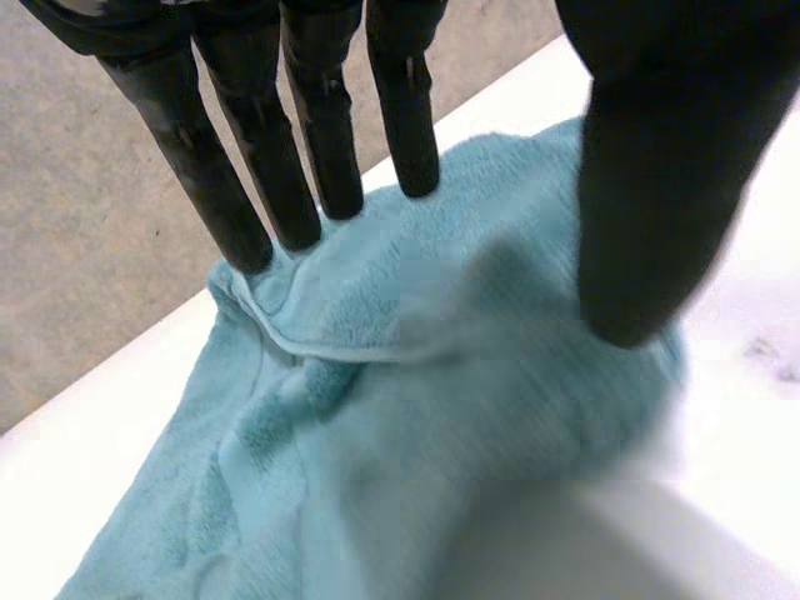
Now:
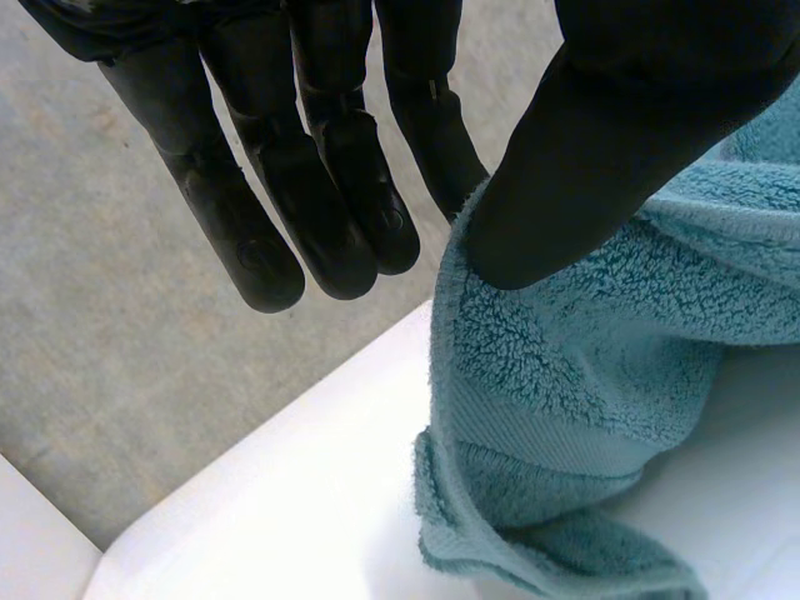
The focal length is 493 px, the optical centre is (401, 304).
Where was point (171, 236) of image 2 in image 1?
[24, 154]
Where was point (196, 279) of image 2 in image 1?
[57, 198]
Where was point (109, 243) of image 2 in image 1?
out of view
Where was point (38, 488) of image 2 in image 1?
out of view
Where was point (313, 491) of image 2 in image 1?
[161, 387]
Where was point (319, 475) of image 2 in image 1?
[168, 374]
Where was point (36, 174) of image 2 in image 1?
out of view
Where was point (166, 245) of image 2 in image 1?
[19, 163]
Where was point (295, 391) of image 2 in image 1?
[168, 307]
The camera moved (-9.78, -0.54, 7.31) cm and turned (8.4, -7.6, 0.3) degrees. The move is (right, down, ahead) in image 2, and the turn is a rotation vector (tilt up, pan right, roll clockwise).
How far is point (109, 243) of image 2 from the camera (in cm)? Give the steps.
In image 1: out of view, so can't triangulate
Estimated depth: about 58.2 cm
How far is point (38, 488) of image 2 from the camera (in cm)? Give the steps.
In image 1: out of view, so can't triangulate
Estimated depth: about 58.4 cm
